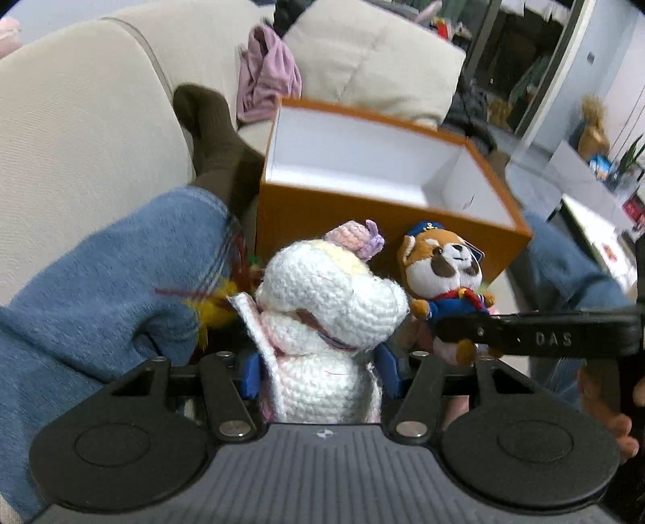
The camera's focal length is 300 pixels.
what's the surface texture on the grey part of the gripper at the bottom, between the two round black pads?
parallel ridges
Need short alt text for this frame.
A black gripper reaches toward crocheted and plush toys beside an open box on a couch.
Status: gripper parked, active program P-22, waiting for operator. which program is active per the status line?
program P-22
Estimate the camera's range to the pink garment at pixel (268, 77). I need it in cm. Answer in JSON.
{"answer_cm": 50.1}
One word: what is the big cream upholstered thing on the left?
couch
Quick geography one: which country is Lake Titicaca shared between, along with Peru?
Lake Titicaca is shared between Peru and Bolivia.
